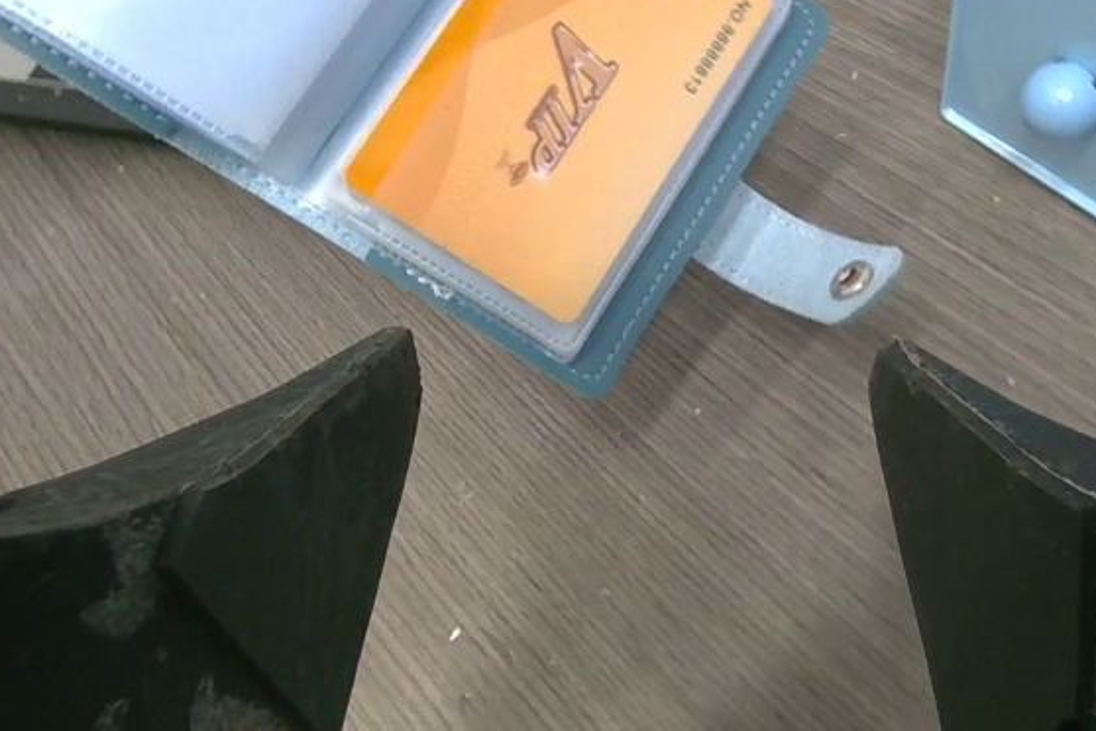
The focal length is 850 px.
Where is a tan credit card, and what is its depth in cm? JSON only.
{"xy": [517, 156], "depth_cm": 17.0}
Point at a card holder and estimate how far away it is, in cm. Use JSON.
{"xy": [552, 260], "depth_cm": 17.4}
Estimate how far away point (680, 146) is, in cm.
18.1
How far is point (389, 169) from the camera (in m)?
0.162
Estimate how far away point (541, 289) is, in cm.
17.4
